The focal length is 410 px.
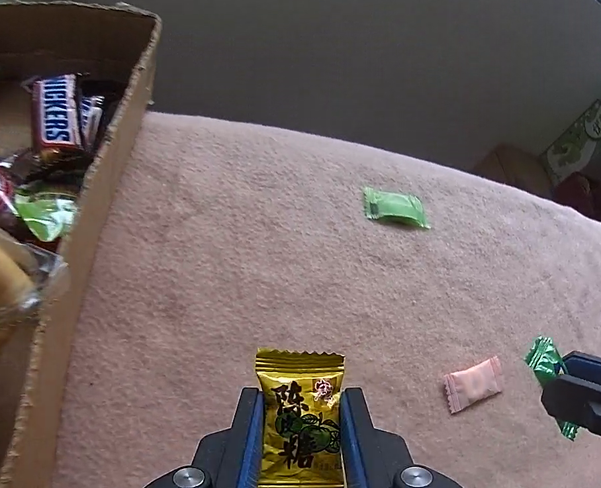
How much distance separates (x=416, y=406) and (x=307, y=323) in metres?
0.074

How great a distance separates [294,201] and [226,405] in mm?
125

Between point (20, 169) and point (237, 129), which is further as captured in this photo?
point (237, 129)

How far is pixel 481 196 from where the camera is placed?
0.312m

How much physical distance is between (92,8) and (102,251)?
0.504 feet

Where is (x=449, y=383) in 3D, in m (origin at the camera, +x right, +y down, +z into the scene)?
(0.084, 0.077, 0.209)

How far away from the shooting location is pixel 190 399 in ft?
0.549

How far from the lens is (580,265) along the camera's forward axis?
323 mm

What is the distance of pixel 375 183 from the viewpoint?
274 millimetres

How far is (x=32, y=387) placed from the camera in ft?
0.317

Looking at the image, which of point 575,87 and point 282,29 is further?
point 575,87

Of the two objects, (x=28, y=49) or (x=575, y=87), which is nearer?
(x=28, y=49)

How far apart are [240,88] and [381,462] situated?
0.739 m

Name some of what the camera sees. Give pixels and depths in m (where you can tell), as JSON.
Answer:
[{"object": "pale green pillow-shaped candy", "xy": [394, 207], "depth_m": 0.262}, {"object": "small matte pink sachet", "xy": [472, 385], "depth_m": 0.213}, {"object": "corrugated cardboard box", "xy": [91, 212]}, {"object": "pink fuzzy blanket", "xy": [541, 266], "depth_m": 0.298}, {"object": "yellow foil candy", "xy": [300, 426], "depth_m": 0.109}]

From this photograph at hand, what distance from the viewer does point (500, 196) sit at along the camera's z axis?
0.322 metres

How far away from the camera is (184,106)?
0.744 meters

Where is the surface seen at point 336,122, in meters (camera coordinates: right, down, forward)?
(0.073, -0.253, 0.818)

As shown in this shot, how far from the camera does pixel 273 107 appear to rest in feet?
2.524
